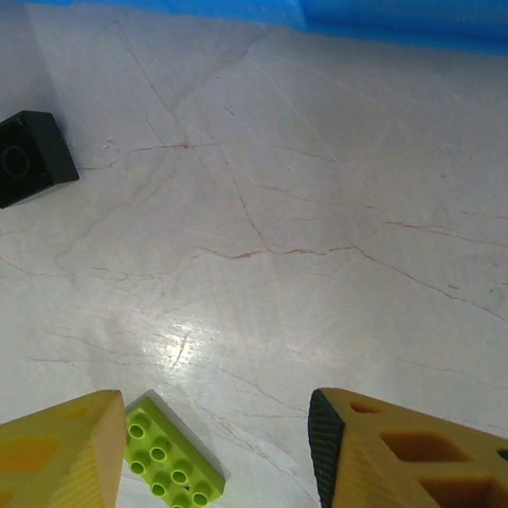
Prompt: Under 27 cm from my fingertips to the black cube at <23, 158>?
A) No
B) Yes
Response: B

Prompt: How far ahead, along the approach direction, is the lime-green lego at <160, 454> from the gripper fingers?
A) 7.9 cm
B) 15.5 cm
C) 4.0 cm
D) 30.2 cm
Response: A

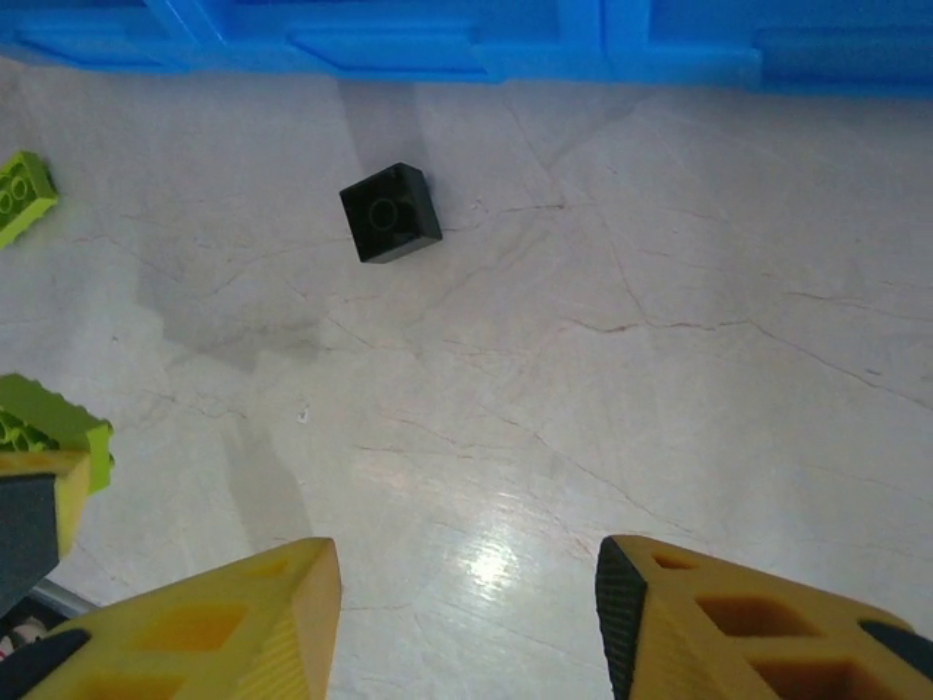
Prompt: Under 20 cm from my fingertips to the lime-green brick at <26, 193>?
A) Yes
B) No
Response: B

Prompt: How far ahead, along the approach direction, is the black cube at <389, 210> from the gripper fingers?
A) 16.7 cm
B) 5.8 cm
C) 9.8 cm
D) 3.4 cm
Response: A

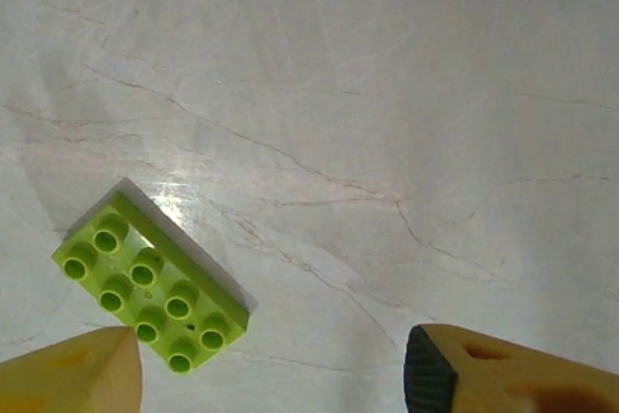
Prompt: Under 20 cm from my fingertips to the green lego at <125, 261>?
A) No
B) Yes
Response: B

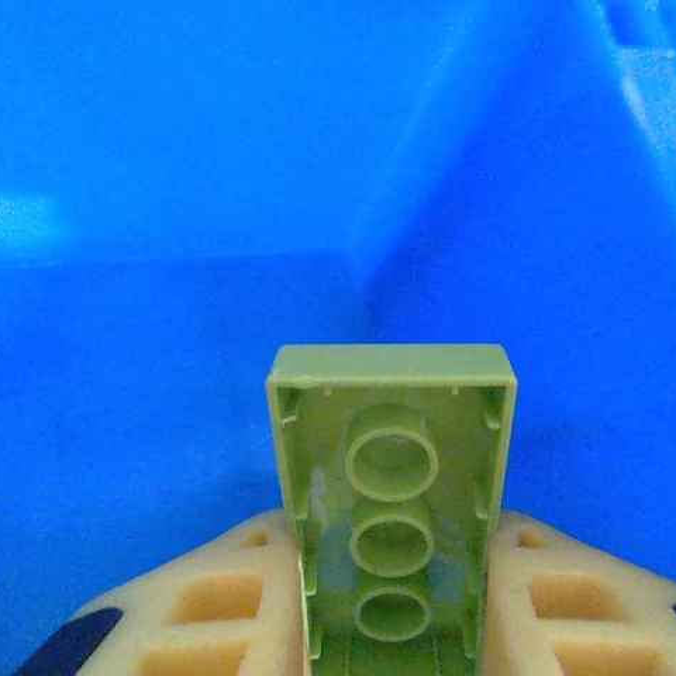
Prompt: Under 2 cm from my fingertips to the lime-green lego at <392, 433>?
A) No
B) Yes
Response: A

